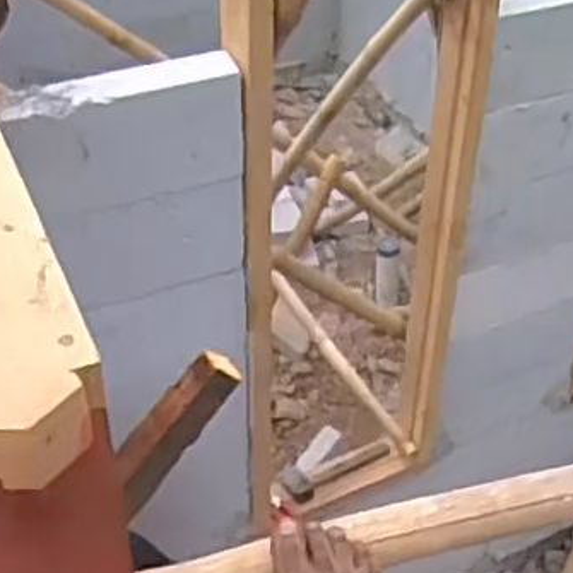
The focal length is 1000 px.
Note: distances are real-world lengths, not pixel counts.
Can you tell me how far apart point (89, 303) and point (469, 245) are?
30.00 inches

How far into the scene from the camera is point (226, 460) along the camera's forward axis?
80.26 inches

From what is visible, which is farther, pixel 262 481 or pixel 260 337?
pixel 262 481

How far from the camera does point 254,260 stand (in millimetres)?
1753

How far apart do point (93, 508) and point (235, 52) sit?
1.000 meters

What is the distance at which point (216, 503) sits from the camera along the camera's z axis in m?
2.042

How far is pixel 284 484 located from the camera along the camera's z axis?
233.9 centimetres

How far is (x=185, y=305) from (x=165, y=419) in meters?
1.013

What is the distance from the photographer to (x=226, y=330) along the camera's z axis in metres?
1.827

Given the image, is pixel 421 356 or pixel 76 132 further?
pixel 421 356

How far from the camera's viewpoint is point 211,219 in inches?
65.48

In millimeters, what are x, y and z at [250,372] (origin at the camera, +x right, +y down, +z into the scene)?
(-68, 163, 1942)

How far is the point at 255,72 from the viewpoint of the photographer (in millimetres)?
1506

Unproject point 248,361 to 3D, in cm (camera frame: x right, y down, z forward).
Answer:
(-7.1, 14.3, 193.0)

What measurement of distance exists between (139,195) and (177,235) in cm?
10.8

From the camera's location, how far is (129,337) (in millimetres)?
1717

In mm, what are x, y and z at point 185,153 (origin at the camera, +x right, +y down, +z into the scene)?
(-157, -208, 1566)

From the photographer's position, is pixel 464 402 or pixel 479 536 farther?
pixel 464 402

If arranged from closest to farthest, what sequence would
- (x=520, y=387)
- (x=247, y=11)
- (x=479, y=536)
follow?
1. (x=479, y=536)
2. (x=247, y=11)
3. (x=520, y=387)

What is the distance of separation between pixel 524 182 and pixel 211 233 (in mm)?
663

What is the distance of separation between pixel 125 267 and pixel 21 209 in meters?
0.971

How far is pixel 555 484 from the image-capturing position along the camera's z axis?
96.3 cm

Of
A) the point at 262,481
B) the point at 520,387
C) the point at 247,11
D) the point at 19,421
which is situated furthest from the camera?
the point at 520,387
